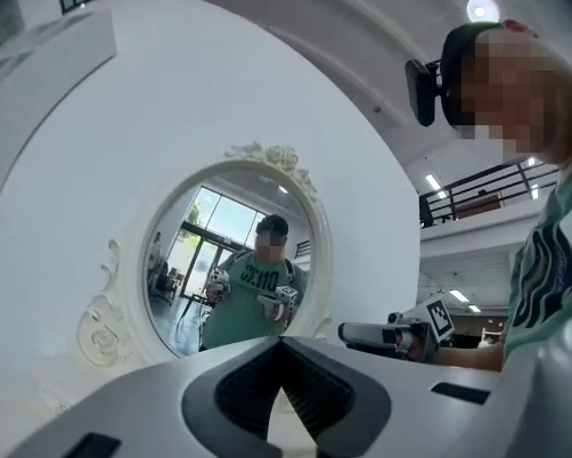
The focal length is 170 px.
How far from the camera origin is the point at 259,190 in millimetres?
520

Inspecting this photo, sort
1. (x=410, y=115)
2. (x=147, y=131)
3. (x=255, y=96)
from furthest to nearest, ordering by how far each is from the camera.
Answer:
(x=410, y=115)
(x=255, y=96)
(x=147, y=131)

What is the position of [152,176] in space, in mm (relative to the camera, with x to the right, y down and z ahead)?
(-331, -141, 364)

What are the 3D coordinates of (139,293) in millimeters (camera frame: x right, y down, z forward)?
(-326, 133, 295)

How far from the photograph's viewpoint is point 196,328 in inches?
14.41

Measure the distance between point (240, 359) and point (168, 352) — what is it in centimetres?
40.0

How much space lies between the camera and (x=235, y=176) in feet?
1.61

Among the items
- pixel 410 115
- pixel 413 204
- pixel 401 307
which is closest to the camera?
pixel 401 307

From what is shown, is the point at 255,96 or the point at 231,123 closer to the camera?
the point at 231,123

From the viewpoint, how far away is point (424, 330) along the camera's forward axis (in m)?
0.18

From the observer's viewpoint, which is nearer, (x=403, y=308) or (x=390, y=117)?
(x=403, y=308)

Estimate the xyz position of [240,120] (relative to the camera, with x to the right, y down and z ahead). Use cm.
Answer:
(-14.3, -35.4, 51.0)

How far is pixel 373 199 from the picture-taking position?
712 millimetres

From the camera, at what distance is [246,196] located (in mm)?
504

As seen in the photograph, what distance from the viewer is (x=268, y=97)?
60.1 cm

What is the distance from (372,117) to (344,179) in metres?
4.98

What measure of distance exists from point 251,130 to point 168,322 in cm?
59.5

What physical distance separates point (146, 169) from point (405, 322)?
63.7 centimetres

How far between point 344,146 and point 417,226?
65.8cm

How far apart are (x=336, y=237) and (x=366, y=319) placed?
0.32m

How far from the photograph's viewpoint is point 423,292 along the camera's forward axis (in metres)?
3.43

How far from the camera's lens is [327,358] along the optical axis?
6.8 centimetres
